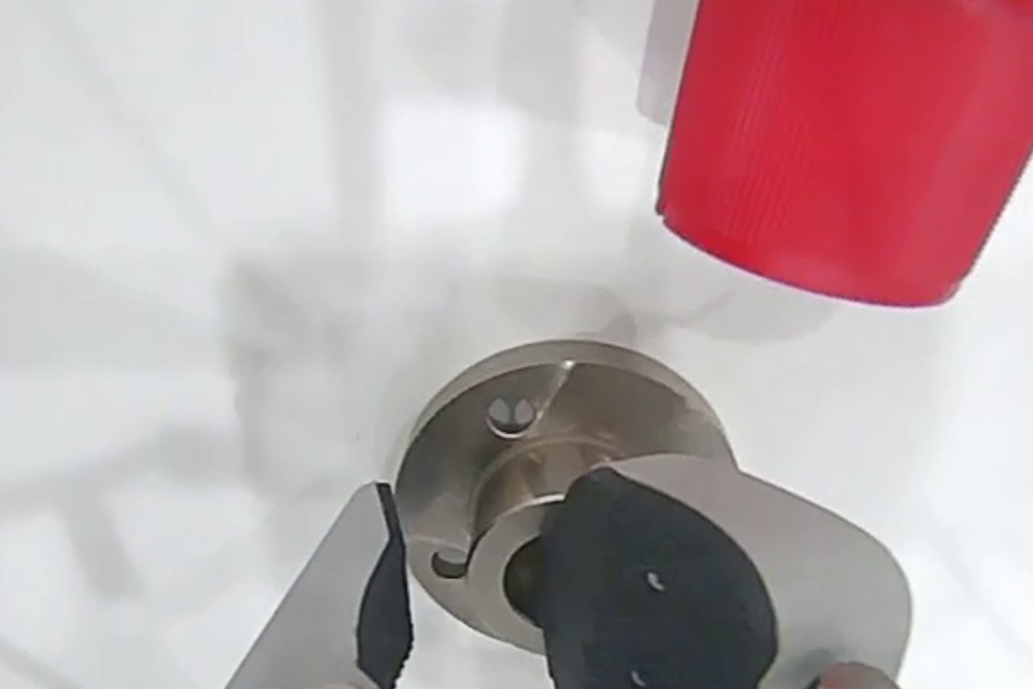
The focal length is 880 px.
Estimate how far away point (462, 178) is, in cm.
12.4
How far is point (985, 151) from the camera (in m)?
0.07
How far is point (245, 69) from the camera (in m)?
0.12
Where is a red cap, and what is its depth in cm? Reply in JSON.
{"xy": [867, 111], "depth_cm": 7.1}
